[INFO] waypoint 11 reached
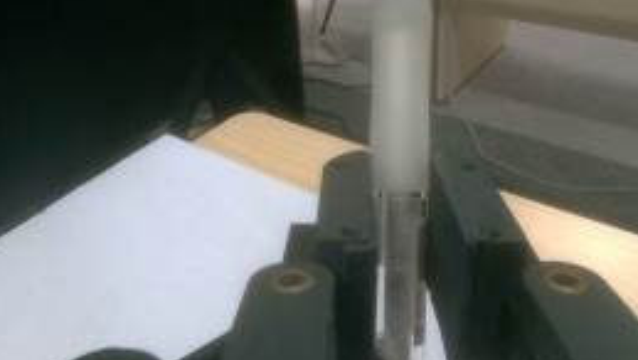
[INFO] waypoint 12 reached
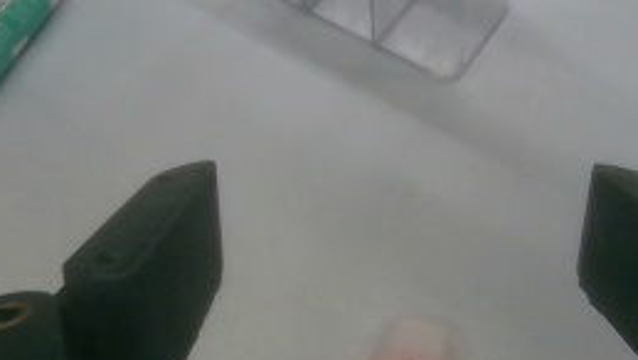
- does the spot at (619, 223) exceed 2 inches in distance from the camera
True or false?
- True.
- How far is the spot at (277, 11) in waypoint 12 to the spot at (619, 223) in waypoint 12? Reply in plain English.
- From the spot at (277, 11) in waypoint 12 to the spot at (619, 223) in waypoint 12 it is 8.7 inches.
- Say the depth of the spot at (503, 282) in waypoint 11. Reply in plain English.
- From where the picture was taken, the spot at (503, 282) in waypoint 11 is about 2.7 inches away.
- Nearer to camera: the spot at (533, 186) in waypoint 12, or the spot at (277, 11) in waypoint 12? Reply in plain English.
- The nearer to the camera, of the spot at (533, 186) in waypoint 12 and the spot at (277, 11) in waypoint 12, is the spot at (533, 186) in waypoint 12.
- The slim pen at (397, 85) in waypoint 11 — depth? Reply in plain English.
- The slim pen at (397, 85) in waypoint 11 appears at a camera distance of 3.5 inches.
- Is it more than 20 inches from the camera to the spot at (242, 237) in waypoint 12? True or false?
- False.
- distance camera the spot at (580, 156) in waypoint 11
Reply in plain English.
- By my estimate, the spot at (580, 156) in waypoint 11 is 60.6 inches from the camera.
